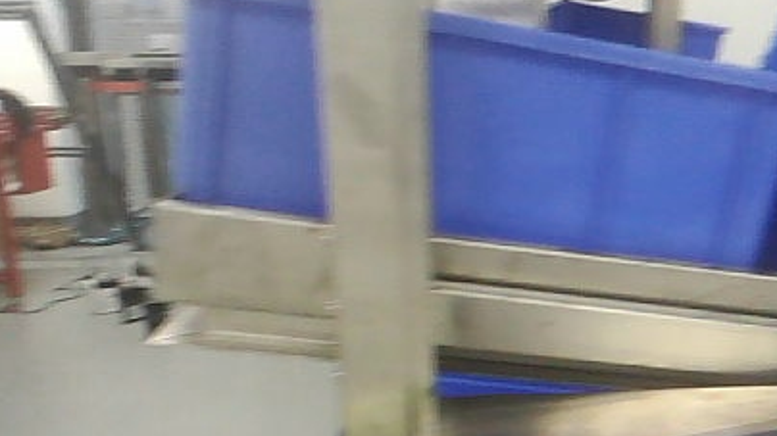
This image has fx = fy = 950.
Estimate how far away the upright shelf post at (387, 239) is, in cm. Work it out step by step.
Physical span ≈ 6.2 cm
Edge pixels: (334, 241), (430, 239)
Span in the image = √((430 − 334)² + (241 − 239)²) = 96 px
Distance = focal length × physical span / span in the image = 950 × 6.2 / 96 = 61.4 cm
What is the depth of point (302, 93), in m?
0.668
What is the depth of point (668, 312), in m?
0.684
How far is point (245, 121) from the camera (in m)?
0.675
